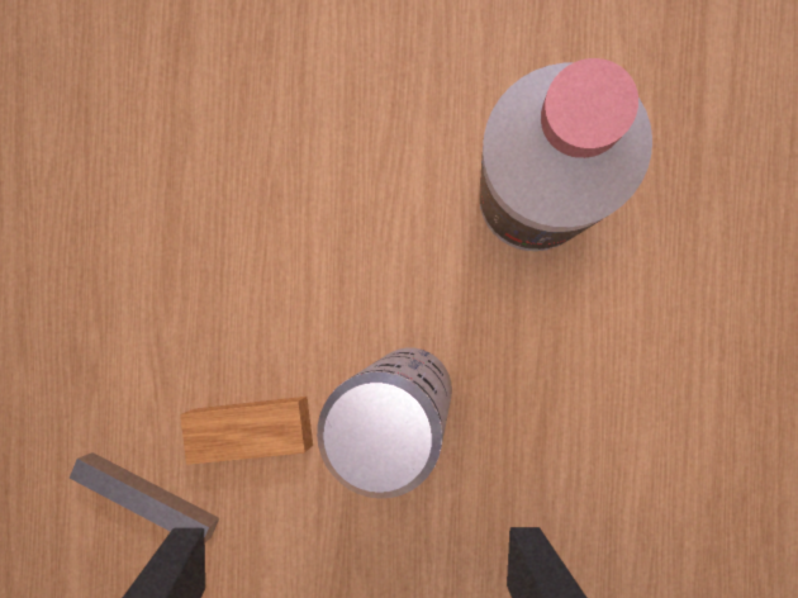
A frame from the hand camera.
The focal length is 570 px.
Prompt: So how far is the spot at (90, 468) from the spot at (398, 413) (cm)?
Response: 26.1 centimetres.

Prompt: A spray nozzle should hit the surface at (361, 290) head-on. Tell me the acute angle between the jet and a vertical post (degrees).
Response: 0°.

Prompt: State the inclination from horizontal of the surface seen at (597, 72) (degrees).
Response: 0°.

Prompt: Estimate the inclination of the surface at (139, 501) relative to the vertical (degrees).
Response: 89°.

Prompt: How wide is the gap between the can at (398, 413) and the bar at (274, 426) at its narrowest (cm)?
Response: 4.3 centimetres.

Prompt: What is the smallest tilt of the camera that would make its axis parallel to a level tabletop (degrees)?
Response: 83°.

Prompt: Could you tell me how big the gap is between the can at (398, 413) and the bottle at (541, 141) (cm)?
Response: 8.4 centimetres.

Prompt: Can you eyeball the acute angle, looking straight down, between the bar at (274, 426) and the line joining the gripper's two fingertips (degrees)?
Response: 8°.

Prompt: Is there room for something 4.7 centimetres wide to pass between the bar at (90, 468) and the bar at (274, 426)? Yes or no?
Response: No.

